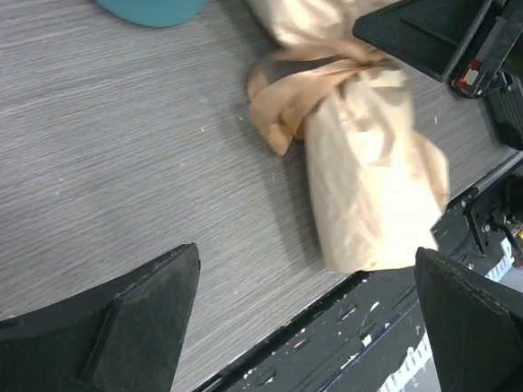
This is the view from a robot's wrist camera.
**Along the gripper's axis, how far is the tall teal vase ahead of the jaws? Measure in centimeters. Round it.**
Approx. 19 cm.

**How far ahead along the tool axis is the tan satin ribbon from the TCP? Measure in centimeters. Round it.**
Approx. 16 cm.

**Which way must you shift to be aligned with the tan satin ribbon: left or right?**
Left.

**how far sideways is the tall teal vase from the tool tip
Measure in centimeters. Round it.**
Left by 10 cm.

